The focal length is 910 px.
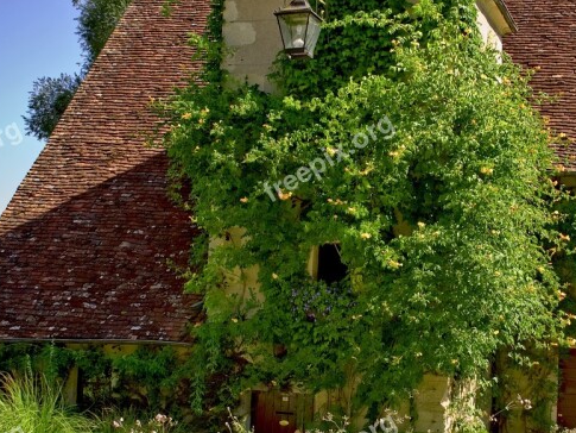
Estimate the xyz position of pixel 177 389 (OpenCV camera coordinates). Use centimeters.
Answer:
(-164, 257, 1377)

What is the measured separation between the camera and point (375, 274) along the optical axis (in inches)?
488

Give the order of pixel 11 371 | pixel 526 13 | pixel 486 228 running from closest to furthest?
pixel 486 228
pixel 11 371
pixel 526 13

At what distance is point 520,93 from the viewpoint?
13692 mm

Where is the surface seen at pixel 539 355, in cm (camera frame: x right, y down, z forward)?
(408, 225, 1452)

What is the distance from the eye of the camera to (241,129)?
1362cm

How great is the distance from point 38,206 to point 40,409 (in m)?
4.66

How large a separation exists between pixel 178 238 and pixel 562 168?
633cm

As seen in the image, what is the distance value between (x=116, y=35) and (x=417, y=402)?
34.6ft

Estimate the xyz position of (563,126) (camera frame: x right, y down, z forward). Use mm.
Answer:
(4664, -1519, 15067)

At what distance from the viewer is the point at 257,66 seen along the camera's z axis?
1436 cm

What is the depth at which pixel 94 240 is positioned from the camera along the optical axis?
15576mm

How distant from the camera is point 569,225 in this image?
14087 millimetres

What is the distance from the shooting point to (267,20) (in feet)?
47.2

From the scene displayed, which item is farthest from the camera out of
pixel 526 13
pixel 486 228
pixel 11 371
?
pixel 526 13

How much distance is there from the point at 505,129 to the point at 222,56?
188 inches

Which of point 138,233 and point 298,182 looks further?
point 138,233

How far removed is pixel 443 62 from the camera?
41.7 feet

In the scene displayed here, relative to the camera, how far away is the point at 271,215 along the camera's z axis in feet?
43.3

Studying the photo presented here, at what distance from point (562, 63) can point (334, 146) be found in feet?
19.5

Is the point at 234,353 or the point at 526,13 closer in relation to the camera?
the point at 234,353

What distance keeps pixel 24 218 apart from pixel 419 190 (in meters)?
7.38

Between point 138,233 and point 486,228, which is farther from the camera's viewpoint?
point 138,233
